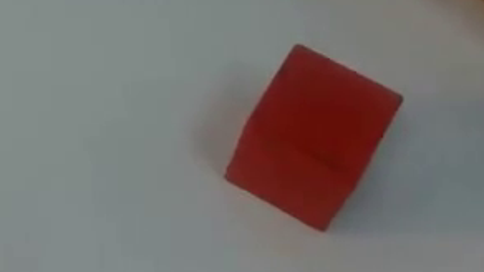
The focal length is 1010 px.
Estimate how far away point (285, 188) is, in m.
0.421
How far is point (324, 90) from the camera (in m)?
0.414
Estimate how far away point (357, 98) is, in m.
0.413
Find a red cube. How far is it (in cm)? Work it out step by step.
Pixel: (314, 131)
Edge pixels: (274, 204), (348, 69)
Apparent size = √((348 - 274)² + (204 - 69)²) = 154 px
True size ≈ 6.5 cm
Depth = focal length · true size / apparent size = 1010 · 6.5 / 154 = 42.6 cm
